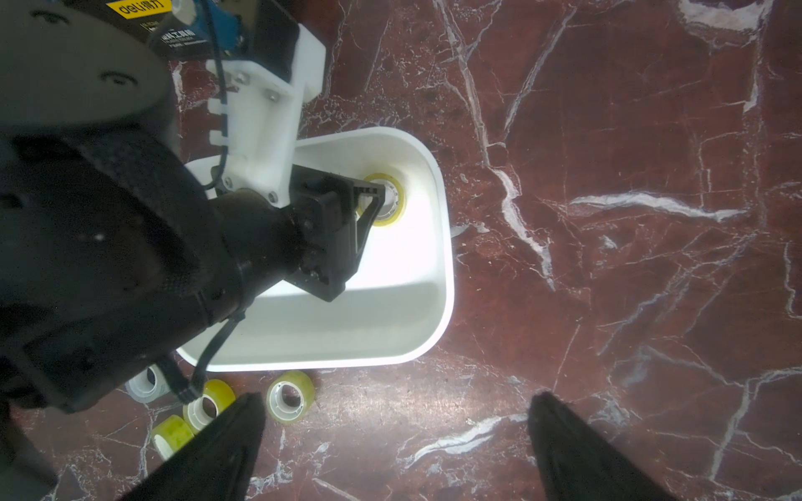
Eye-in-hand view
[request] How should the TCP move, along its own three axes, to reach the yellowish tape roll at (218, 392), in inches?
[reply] Shift 7.3 in to the left, 6.7 in down and 5.3 in forward.
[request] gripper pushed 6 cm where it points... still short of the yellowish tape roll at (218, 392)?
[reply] Yes.
